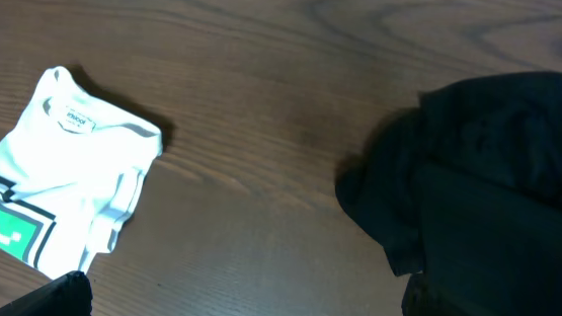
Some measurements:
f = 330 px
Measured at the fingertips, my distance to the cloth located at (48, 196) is 348 millimeters.
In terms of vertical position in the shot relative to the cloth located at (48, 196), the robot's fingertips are further down.
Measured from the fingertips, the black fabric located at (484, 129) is 358 millimeters away.
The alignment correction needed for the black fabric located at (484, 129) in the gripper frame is 251 millimeters right and 35 millimeters down.
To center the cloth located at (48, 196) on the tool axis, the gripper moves 218 millimeters left and 113 millimeters down.
